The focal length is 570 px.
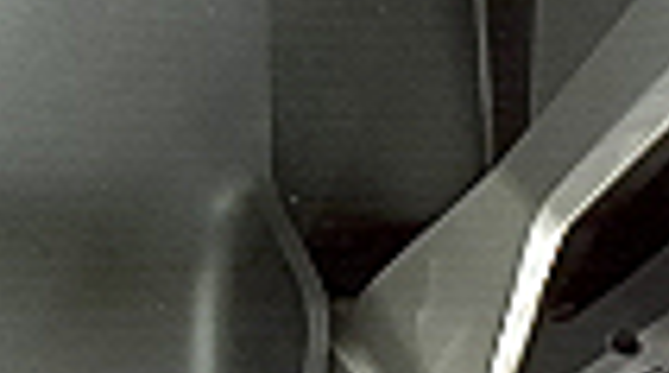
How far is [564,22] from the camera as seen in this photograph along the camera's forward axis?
378 millimetres

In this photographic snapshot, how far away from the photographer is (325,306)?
23.0 centimetres

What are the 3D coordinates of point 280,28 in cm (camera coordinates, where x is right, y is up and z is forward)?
(-2.8, 8.2, 29.6)

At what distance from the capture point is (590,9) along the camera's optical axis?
0.393 m

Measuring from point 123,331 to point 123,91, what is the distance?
9.5cm

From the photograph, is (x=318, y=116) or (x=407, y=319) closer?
(x=407, y=319)

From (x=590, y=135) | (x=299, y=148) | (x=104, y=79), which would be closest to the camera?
(x=590, y=135)

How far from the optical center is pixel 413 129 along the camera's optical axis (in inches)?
13.82

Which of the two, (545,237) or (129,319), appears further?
(129,319)

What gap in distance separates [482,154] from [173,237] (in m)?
0.232

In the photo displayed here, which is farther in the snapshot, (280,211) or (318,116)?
(318,116)

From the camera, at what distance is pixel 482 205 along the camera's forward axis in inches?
7.91

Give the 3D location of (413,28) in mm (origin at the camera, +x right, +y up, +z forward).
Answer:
(48, 96, 349)

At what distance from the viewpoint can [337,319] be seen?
0.785 ft

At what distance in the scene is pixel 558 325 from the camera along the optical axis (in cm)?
18.7

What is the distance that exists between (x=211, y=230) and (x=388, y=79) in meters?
0.154

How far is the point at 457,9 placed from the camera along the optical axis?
370mm

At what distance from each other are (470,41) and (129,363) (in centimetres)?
28.4

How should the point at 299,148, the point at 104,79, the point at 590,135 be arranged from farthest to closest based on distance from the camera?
1. the point at 299,148
2. the point at 104,79
3. the point at 590,135

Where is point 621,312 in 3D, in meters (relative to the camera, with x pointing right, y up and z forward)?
(0.088, -0.039, 0.175)

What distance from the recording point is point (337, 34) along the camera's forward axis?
1.038 ft

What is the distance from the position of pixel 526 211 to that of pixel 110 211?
0.153m

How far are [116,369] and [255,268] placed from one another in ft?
0.223
